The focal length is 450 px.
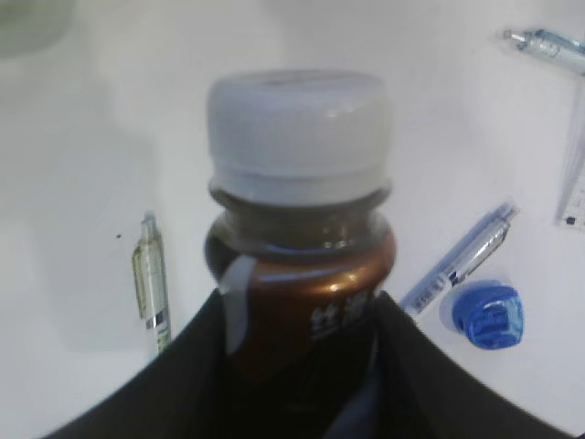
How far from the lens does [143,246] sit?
24.8cm

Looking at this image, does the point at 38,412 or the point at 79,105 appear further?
the point at 38,412

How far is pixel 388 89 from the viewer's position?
0.837 ft

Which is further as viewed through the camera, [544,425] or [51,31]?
[51,31]

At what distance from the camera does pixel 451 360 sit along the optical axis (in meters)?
0.085

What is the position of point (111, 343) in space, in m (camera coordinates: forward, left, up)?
(0.264, 0.106, -0.081)

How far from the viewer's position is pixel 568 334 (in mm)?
300

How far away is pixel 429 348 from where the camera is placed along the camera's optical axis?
0.288 ft

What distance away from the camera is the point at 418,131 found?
0.859ft

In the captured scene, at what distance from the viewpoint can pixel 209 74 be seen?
0.242 m

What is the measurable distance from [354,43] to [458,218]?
12.1 cm

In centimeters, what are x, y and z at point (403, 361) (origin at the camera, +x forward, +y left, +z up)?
(8.4, -2.0, -2.9)

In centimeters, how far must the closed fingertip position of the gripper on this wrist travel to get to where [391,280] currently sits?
16.8

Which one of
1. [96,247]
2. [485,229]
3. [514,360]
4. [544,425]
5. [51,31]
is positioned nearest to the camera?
[544,425]

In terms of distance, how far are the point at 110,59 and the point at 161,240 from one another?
9.9 cm

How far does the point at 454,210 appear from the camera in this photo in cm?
27.4

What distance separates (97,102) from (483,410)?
0.758 feet

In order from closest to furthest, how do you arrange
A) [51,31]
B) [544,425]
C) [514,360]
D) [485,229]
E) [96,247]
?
[544,425]
[51,31]
[96,247]
[485,229]
[514,360]

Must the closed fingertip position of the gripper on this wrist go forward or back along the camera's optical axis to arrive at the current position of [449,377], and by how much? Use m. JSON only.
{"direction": "back", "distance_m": 0.043}

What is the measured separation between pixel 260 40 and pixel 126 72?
7.3cm

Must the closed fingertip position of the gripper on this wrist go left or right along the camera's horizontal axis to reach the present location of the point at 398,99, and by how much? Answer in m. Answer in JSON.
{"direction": "right", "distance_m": 0.058}

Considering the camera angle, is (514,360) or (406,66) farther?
(514,360)

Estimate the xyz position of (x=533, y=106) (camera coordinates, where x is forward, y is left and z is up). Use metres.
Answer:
(0.267, -0.142, 0.058)

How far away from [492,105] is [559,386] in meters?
0.197

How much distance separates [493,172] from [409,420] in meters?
0.226

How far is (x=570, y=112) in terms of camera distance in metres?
0.270

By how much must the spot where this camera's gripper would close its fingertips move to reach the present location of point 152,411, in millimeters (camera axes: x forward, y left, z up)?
(-52, 23, 1)
